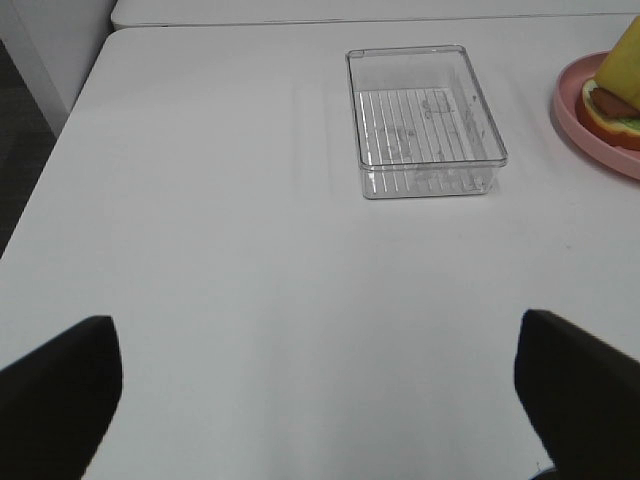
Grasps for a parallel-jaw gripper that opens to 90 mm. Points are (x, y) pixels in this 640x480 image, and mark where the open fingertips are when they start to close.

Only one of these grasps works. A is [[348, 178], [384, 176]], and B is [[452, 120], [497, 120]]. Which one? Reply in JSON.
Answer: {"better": "B", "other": "off_balance"}

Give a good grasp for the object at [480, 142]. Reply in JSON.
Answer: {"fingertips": [[449, 122], [501, 123]]}

